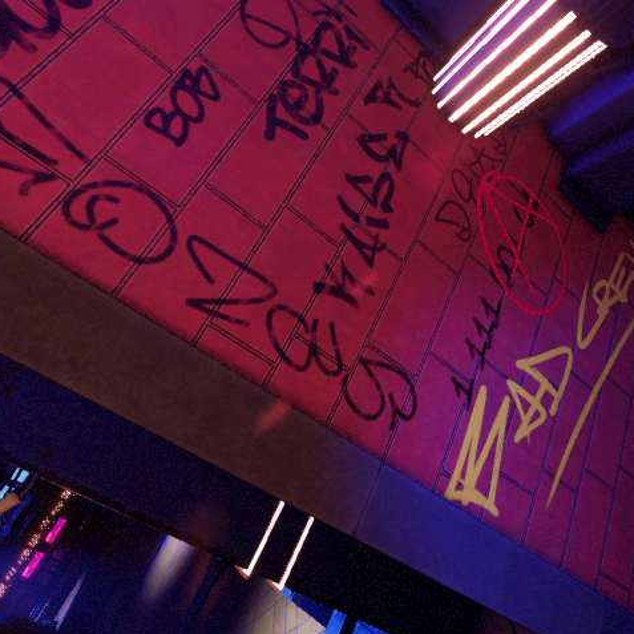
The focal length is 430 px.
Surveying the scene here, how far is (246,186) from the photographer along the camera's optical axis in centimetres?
287

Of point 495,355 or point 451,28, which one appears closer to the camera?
point 495,355

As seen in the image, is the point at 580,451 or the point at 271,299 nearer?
the point at 271,299

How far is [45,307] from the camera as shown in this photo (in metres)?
2.09

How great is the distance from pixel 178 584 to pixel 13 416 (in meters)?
14.6

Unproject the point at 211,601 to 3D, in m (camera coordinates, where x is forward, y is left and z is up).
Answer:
(12.13, 3.09, -8.41)

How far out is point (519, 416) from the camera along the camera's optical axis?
3545 mm

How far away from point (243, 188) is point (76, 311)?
4.28 ft

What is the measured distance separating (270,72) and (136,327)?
2097 mm

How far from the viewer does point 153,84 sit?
2740mm

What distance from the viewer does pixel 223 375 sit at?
2387 mm

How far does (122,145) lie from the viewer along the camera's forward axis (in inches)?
102

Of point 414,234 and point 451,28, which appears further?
point 451,28

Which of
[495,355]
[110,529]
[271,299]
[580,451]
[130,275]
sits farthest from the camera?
[110,529]

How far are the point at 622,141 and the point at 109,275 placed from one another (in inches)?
178

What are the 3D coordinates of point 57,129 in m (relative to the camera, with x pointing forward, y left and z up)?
(2.44, 1.43, 1.02)

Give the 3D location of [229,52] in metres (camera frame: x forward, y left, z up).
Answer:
(3.03, 0.59, 1.79)

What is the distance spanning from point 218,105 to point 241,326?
1.48 m

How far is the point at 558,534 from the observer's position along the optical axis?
3480 mm

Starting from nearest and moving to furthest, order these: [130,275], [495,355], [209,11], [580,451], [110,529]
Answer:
[130,275]
[209,11]
[495,355]
[580,451]
[110,529]

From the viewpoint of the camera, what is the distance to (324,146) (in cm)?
322

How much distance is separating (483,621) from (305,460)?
4.85 meters

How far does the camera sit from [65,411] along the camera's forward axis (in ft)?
13.0
